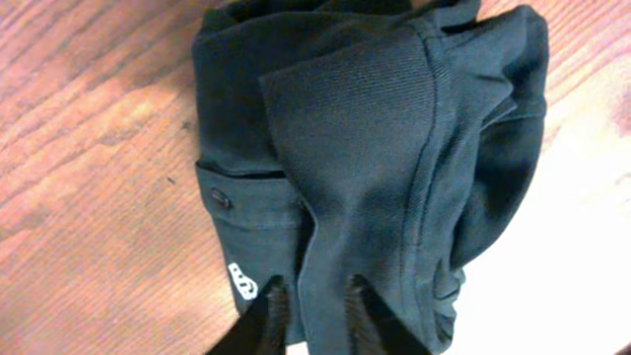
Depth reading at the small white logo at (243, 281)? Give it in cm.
17.8 cm

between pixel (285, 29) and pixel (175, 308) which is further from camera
pixel (175, 308)

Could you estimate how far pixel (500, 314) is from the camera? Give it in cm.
25.1 cm

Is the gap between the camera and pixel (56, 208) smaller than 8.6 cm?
no

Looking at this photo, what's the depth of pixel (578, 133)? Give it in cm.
22.1 cm

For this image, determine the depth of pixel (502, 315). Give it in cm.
25.1 cm

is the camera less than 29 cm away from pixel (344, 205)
yes

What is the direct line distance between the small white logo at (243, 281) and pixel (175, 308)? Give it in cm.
9.1 cm

